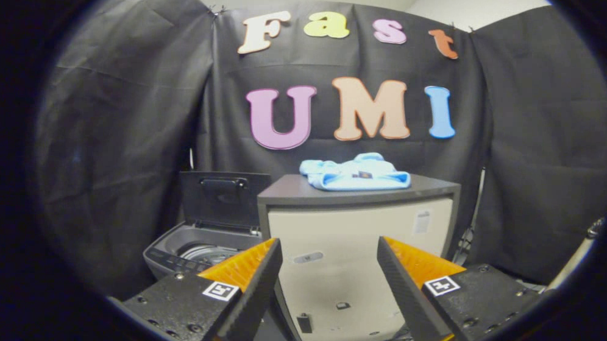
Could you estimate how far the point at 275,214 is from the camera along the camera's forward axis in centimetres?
33.2

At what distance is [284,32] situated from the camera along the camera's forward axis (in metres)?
0.779

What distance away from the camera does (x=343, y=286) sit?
1.198 ft

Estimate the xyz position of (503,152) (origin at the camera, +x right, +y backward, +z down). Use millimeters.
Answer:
(1125, -704, -96)

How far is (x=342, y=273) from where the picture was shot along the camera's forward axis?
1.168 feet

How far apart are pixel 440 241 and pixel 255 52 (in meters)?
1.105

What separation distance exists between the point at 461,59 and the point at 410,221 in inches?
48.59

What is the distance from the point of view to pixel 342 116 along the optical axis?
0.798 meters

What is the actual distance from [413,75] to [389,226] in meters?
0.879

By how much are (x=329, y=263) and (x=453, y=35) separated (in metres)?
1.568

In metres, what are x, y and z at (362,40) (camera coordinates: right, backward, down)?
(0.269, -0.767, -0.748)

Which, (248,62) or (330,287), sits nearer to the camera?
(330,287)

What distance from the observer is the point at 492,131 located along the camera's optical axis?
782 millimetres

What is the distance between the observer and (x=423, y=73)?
76.5 centimetres

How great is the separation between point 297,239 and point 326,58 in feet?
2.794

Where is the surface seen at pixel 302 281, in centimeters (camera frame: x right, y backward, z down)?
(-1.1, -36.4, 26.9)

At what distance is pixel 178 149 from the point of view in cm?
75.1

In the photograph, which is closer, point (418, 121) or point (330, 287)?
point (330, 287)

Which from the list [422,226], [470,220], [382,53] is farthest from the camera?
[470,220]

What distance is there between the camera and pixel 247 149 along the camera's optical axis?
88.2 cm

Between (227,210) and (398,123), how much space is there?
802mm

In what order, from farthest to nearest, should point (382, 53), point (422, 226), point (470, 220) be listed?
point (470, 220) → point (382, 53) → point (422, 226)

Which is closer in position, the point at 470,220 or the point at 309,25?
the point at 309,25
